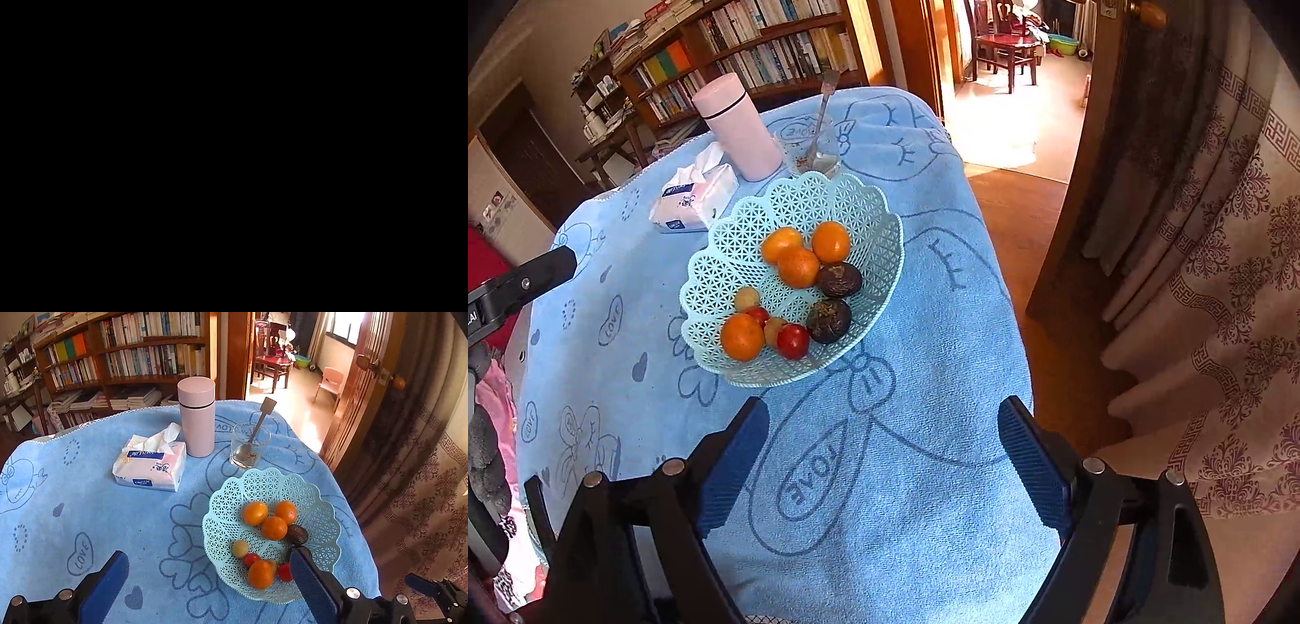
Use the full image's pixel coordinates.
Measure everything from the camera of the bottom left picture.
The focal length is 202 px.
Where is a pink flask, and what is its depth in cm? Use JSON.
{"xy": [197, 417], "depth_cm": 33.4}
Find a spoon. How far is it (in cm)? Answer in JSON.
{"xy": [248, 448], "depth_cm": 34.9}
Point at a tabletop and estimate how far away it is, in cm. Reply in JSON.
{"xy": [145, 540], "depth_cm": 31.5}
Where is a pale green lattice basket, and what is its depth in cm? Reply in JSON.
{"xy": [318, 508], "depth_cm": 30.5}
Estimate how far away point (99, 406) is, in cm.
134.8
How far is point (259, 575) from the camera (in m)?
0.24
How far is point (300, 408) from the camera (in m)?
2.06
